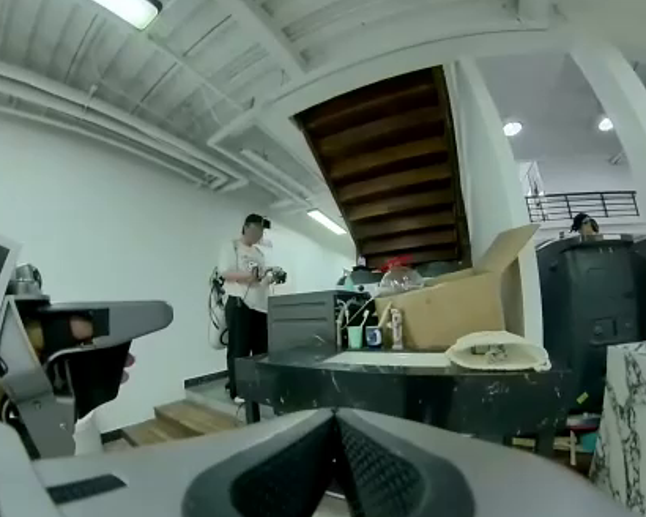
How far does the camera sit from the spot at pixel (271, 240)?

I'd estimate 354.5 centimetres.

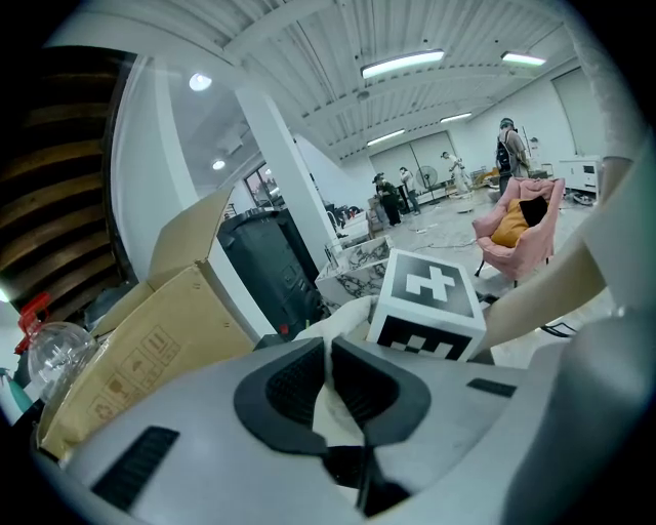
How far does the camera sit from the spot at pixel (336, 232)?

I'd estimate 203.7 centimetres.

